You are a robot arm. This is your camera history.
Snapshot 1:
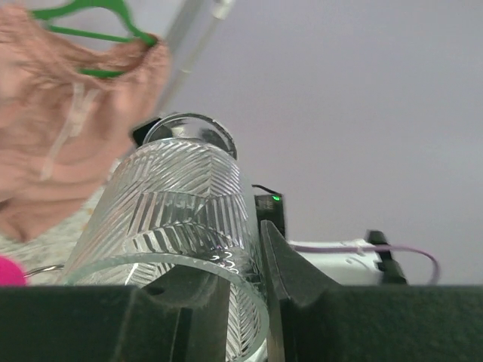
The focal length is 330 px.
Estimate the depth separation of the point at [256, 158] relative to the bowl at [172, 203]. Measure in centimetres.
78.0
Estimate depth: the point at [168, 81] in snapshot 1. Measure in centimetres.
70.7
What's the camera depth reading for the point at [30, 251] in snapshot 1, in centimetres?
61.3
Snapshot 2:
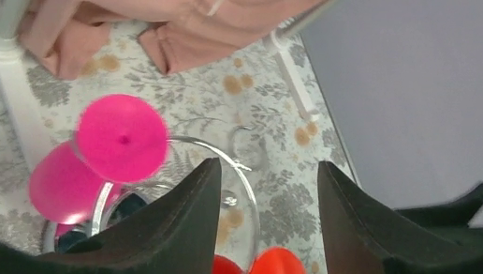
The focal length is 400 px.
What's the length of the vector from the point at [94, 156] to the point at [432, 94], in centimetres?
68.8
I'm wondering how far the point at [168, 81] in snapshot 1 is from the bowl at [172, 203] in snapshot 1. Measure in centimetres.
66.0
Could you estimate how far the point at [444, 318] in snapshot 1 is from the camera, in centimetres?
3.1
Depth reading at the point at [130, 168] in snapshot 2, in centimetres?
32.9
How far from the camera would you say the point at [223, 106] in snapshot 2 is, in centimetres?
72.1
